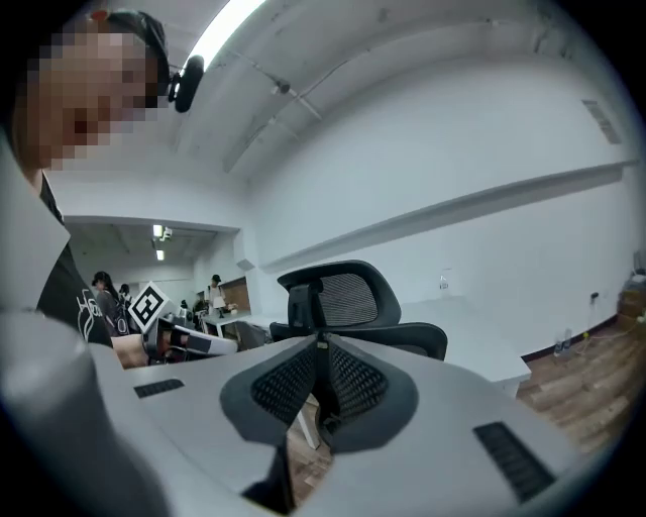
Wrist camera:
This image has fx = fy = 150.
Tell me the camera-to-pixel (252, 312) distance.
Pixel (252, 312) sits about 229 cm away.

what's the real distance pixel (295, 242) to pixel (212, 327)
Around 287 cm.

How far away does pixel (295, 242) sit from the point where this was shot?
It's about 169 cm away.

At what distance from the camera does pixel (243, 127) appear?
Its depth is about 156 cm.

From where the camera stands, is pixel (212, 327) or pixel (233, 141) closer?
pixel (233, 141)

